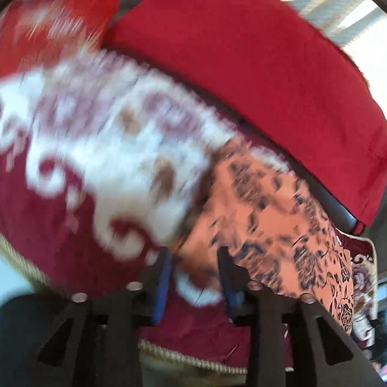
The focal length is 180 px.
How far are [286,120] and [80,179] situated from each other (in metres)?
0.561

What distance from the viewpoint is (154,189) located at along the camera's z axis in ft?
0.685

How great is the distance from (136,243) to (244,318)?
0.422 ft

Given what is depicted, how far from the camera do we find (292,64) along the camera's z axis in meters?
0.401

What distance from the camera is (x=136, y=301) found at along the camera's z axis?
0.068 meters

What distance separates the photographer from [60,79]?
21.3cm

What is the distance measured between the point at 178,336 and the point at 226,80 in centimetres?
58.5

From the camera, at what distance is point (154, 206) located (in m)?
0.197

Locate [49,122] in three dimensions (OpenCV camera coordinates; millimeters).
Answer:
(-187, -95, 166)

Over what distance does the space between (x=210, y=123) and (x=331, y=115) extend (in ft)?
1.405

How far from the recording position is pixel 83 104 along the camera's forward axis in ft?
0.692

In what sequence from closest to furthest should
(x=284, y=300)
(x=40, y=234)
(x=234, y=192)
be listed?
1. (x=284, y=300)
2. (x=40, y=234)
3. (x=234, y=192)

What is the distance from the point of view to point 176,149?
26.4 centimetres

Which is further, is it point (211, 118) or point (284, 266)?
point (211, 118)

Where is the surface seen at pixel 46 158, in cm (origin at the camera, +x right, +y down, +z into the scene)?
(-16.2, -4.1, 14.8)

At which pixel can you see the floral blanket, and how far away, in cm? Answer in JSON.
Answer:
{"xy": [98, 143], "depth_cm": 19.5}

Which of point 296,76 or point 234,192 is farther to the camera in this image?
point 296,76

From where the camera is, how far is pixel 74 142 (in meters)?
0.176
